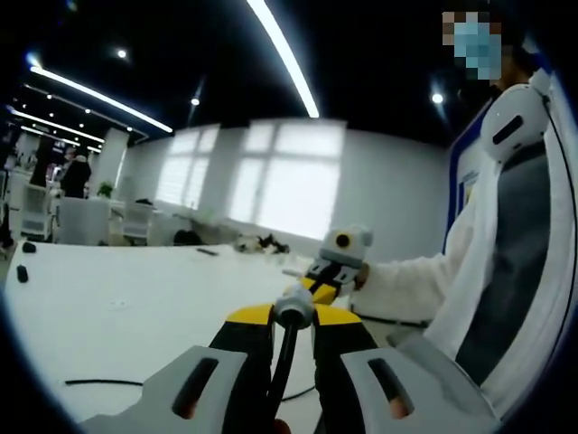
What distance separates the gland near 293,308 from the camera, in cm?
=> 9.4 cm
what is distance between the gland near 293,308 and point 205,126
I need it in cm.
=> 397.3 cm
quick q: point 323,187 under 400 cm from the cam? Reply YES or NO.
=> YES
